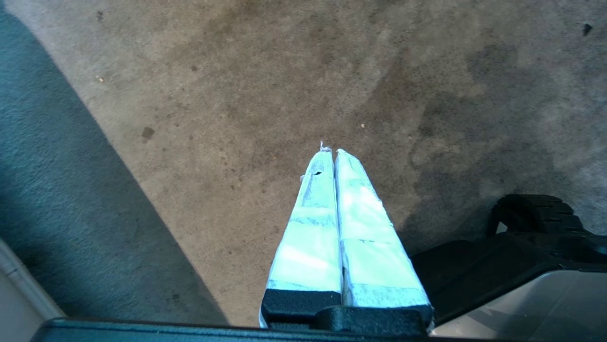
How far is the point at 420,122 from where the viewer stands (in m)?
0.50

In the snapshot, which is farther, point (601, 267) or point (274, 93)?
point (274, 93)

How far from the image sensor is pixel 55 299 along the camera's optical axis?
64.2 cm

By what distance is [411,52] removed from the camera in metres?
0.48

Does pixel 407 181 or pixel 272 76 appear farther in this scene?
pixel 407 181

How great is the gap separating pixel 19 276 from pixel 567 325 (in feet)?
2.28

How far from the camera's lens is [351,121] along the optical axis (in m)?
0.51

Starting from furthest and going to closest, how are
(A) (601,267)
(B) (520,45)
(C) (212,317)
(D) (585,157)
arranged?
(C) (212,317)
(D) (585,157)
(B) (520,45)
(A) (601,267)

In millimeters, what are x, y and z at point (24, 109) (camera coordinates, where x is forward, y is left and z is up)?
(528, 482, 117)

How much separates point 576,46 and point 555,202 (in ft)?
0.79

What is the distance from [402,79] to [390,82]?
0.02 metres

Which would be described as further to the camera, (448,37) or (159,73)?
(159,73)

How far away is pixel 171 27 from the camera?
1.576 ft

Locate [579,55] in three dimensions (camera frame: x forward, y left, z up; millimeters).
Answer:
(466, -424, 186)

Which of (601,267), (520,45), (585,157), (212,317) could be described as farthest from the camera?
(212,317)

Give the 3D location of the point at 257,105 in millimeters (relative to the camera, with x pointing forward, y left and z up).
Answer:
(508, 76, 118)

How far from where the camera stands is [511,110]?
1.617ft

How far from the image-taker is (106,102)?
51.7 cm

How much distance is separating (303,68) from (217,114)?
6.42 inches

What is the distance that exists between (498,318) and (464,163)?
0.28 m

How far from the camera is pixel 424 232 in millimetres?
558

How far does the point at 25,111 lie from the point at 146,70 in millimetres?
234

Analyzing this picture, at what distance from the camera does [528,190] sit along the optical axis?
1.734 ft
